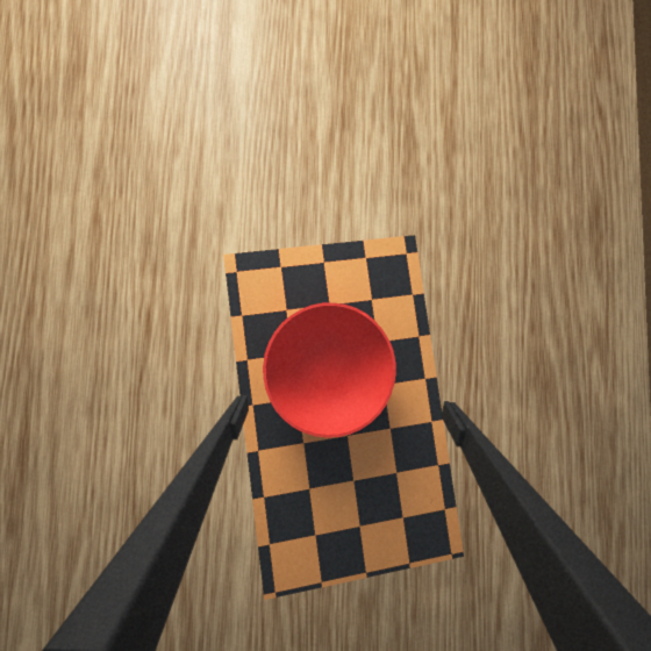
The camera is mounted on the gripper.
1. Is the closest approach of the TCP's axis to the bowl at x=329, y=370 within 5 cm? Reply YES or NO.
NO
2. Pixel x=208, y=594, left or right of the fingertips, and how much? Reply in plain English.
About 14 cm left, I think.
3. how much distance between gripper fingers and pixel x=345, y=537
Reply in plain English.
I estimate 29 cm.
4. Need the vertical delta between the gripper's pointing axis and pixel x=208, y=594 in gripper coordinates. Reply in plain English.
Go 31 cm down.
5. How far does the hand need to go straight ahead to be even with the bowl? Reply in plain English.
Approximately 19 cm.
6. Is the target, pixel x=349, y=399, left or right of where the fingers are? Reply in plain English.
Right!
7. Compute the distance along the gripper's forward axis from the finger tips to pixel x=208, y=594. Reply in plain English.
Something like 8 cm.
